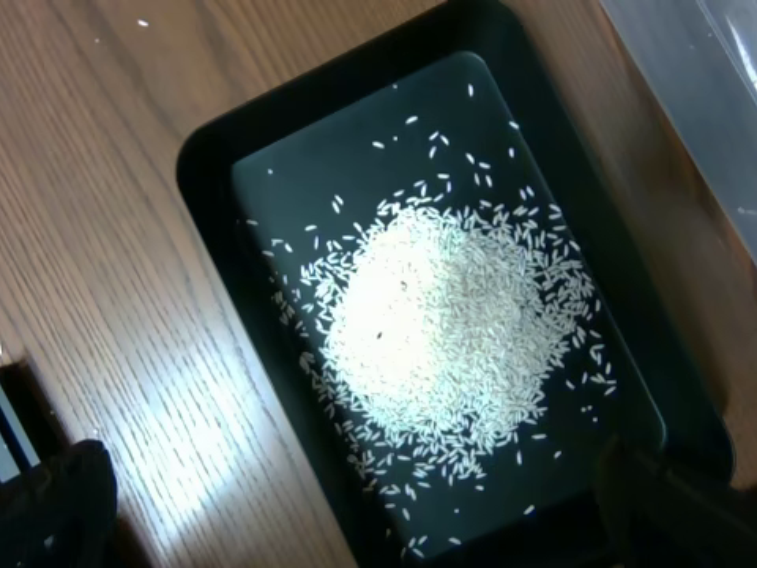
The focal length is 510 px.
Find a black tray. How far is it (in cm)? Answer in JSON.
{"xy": [213, 174], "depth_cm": 28.1}
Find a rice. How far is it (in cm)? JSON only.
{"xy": [450, 341], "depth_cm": 28.2}
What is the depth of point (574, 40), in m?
0.281
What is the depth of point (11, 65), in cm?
30.1
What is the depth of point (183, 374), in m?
0.293
